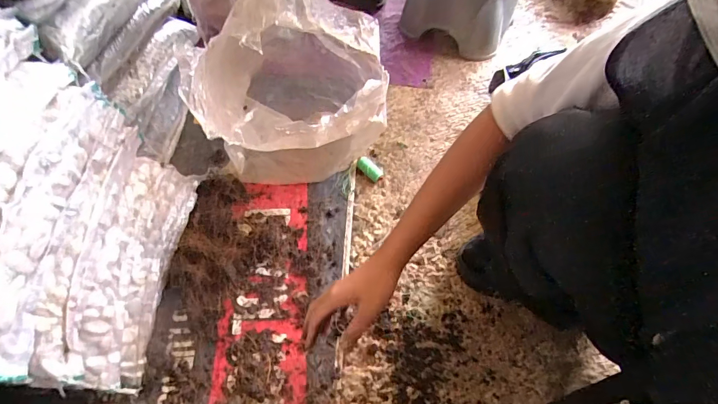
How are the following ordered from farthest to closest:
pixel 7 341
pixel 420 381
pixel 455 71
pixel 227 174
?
pixel 455 71
pixel 227 174
pixel 420 381
pixel 7 341

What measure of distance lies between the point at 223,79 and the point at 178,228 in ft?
0.84

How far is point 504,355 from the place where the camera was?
1.916ft

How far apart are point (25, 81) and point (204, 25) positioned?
422 millimetres

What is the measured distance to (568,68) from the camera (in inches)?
13.10

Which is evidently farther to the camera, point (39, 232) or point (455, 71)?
point (455, 71)

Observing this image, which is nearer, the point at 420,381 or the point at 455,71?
the point at 420,381

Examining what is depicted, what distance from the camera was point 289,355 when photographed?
0.57 metres

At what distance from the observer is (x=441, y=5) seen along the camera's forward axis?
866mm

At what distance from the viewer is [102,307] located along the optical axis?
0.49 metres

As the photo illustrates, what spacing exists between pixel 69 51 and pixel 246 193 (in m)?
0.32

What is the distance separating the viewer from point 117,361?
0.50 meters

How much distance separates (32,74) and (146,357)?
0.38 meters

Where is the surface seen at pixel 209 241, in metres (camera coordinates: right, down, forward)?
(-0.235, 0.062, 0.625)

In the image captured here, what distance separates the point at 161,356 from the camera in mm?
568

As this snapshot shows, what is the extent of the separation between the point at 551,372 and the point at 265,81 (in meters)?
0.67

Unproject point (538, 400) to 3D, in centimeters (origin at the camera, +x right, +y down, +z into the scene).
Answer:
(24.8, 27.5, 55.1)

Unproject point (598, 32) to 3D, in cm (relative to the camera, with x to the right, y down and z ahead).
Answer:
(55.5, -39.3, 92.3)

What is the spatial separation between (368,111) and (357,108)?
25mm

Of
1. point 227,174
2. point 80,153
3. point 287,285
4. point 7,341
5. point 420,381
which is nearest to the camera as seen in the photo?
point 7,341

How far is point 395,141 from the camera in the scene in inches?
30.58

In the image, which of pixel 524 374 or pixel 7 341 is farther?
pixel 524 374

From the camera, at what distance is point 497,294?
2.044 ft
